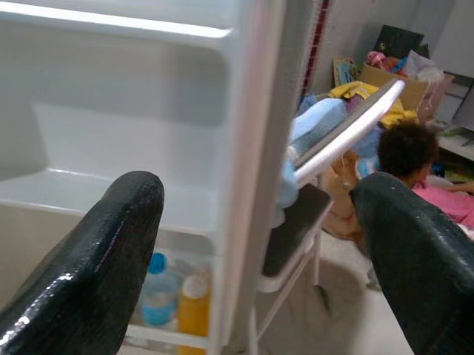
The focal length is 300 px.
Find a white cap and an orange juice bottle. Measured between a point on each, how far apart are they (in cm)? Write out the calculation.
White cap: at (195, 286), depth ≈ 45.3 cm
Orange juice bottle: at (193, 307), depth ≈ 44.6 cm
Difference in the image plane ≈ 2.9 cm
Depth difference = 45.3 - 44.6 = 0.7 cm
Total distance = √(difference in the image plane² + depth difference²) = √(2.9² + 0.7²) = 3.0 cm
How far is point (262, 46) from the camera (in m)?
0.197
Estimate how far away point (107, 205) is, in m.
0.072
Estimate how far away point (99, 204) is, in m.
0.073
